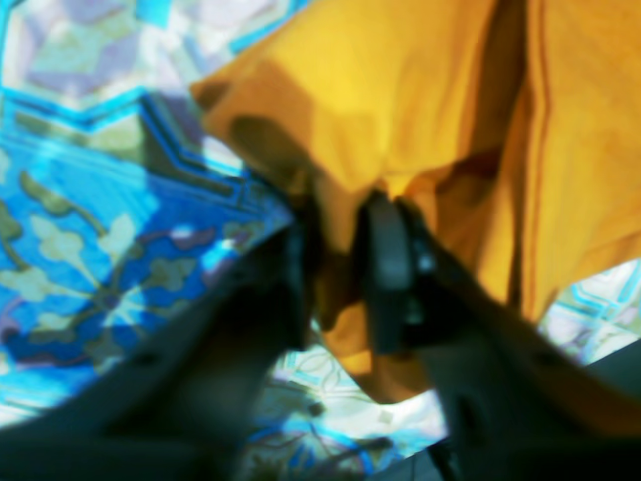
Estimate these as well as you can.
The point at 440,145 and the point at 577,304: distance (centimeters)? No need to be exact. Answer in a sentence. The estimated distance from the point at 577,304 to the point at 440,145 is 11 cm.
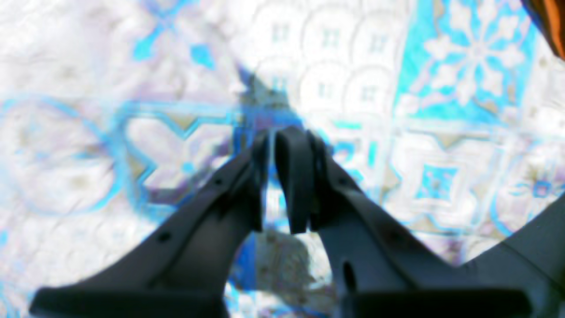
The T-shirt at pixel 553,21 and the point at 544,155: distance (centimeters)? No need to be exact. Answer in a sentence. The estimated distance from the point at 544,155 to the T-shirt at pixel 553,21 is 9 cm.
